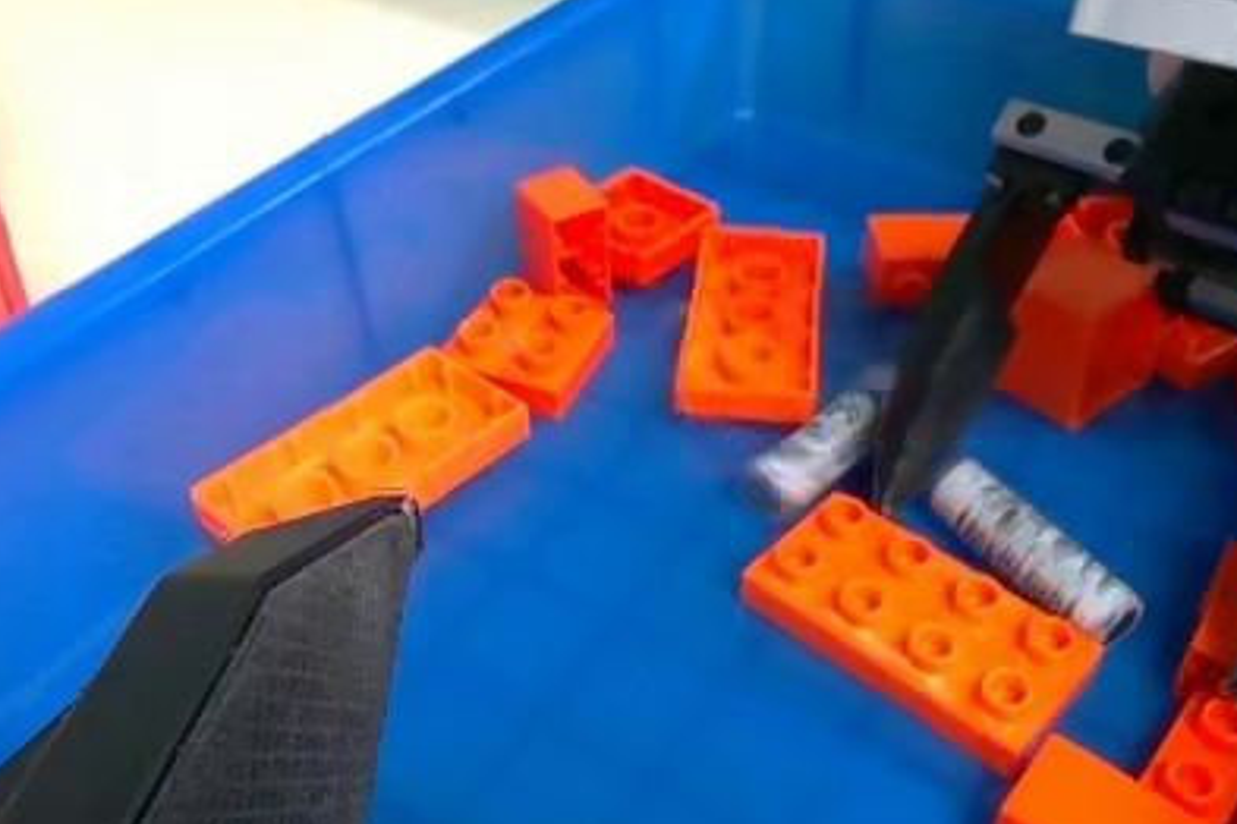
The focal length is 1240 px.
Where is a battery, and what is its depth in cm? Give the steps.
Pixel: (999, 526)
Endpoints: (941, 479), (1126, 631)
Size in the image = √((1126 - 941)² + (631 - 479)²) = 239 px
Actual size ≈ 4.6 cm
Depth = focal length × actual size / size in the image = 1240 × 4.6 / 239 = 23.9 cm
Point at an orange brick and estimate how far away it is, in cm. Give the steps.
Pixel: (851, 583)
Endpoints: (787, 534), (1059, 715)
Size in the image = √((1059 - 787)² + (715 - 534)²) = 327 px
Actual size ≈ 5.9 cm
Depth = focal length × actual size / size in the image = 1240 × 5.9 / 327 = 22.4 cm
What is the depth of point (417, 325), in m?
0.28
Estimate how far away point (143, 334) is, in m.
0.21
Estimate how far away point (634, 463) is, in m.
0.26
